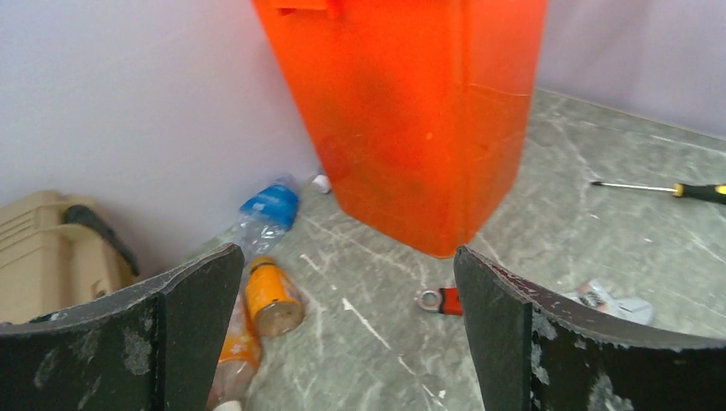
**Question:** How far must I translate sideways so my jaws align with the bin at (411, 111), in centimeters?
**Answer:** Close to 5.2 cm to the right.

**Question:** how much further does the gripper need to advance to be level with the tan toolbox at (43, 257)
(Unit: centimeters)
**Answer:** The tan toolbox at (43, 257): 10.4 cm.

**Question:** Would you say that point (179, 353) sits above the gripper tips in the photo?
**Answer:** No.

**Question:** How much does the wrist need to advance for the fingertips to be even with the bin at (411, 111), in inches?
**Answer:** Around 8.6 in to go.

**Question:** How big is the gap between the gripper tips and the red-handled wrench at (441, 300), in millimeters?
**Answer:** 343 mm from the fingertips.

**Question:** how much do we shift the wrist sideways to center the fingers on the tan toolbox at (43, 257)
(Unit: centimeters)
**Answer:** I'd say 30.6 cm to the left.

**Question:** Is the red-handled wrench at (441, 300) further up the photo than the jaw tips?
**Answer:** No.

